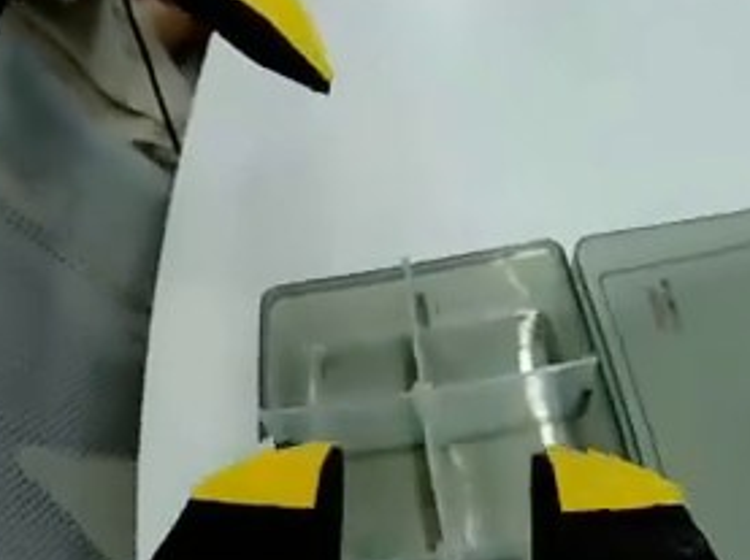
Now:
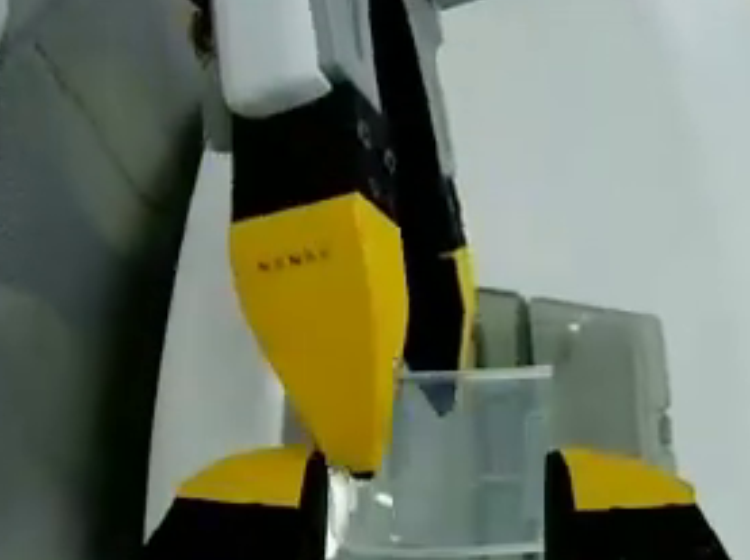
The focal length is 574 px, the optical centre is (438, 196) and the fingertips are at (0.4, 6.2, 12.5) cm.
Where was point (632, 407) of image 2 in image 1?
out of view
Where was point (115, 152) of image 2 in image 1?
[89, 273]
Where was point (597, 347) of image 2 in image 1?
[726, 276]
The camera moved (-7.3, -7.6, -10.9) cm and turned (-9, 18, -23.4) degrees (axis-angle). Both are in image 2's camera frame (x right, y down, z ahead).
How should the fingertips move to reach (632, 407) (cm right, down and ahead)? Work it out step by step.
In image 1: out of view, so can't triangulate
Depth by eye ≈ 34.6 cm
Right of the camera ≈ 12.8 cm
Down from the camera ≈ 14.0 cm
Offset = (right, down, depth) - fingertips = (12.8, 14.0, 34.6) - (0.4, 6.2, 12.5) = (12.4, 7.8, 22.1) cm
Between the fingers? no
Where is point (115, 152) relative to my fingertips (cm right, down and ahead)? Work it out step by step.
In image 1: (89, 273)
Lens distortion: too large to triangulate
Depth by eye ≈ 28.3 cm
Right of the camera ≈ -18.0 cm
Down from the camera ≈ -2.4 cm
Offset = (right, down, depth) - fingertips = (-18.0, -2.4, 28.3) - (0.4, 6.2, 12.5) = (-18.4, -8.6, 15.8) cm
Between the fingers? no
